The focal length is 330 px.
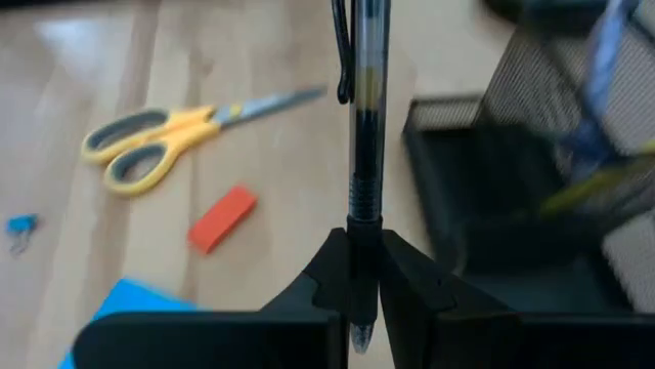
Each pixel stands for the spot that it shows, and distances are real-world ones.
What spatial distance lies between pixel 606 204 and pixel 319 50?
0.25 m

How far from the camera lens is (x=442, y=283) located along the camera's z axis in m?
0.07

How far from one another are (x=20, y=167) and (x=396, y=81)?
307 mm

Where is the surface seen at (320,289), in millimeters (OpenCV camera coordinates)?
(-2, 21, 65)

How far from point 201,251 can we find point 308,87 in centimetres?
16.1

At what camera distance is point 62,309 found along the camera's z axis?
0.632 feet

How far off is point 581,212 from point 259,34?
1.001 feet

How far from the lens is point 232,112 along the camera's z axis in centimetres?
26.8

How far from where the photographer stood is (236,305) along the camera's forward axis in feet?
0.63

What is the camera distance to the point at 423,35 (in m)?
0.32

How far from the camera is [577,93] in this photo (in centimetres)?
14.7

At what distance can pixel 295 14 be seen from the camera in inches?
13.55

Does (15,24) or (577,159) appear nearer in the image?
(577,159)

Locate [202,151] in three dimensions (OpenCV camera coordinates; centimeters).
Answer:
(-9.8, -2.6, 25.3)

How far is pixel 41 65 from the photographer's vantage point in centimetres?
31.0

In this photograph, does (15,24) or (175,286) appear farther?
(15,24)

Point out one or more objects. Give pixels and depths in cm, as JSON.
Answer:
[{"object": "black pen", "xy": [365, 122], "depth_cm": 8.1}]

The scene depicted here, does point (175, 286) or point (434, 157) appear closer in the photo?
point (175, 286)
